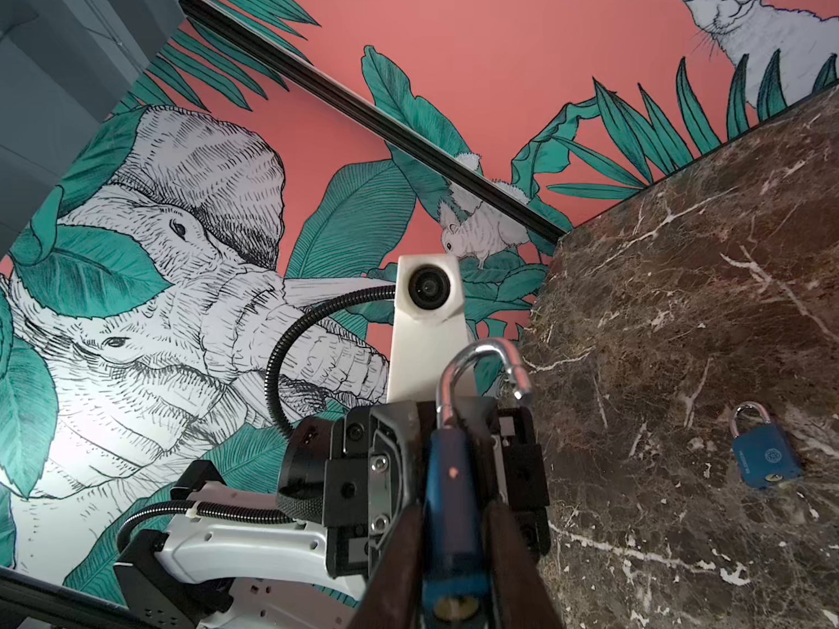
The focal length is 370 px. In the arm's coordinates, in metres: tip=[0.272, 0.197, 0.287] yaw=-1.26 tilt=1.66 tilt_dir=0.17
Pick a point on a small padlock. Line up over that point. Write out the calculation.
Small padlock: pixel (762, 452)
Spot straight below the gripper: below the image
Gap right in the image ≈ 0.038 m
Gap up in the image ≈ 0.161 m
Image right, in the arm's axes = (cos(yaw), sin(yaw)) = (cos(-1.26), sin(-1.26)) = (0.306, -0.952)
Image up, in the arm's axes = (-sin(yaw), cos(yaw)) = (0.952, 0.306)
Move = gap right * image right + gap up * image up = 0.038 * (0.306, -0.952) + 0.161 * (0.952, 0.306) = (0.165, 0.013) m
Target = tip + move = (0.272, 0.197) + (0.165, 0.013) = (0.437, 0.210) m
Distance to move = sqrt(0.165^2 + 0.013^2) = 0.166 m
Lined up before moving (within 0.02 m)? 0.166 >= 0.02, so no
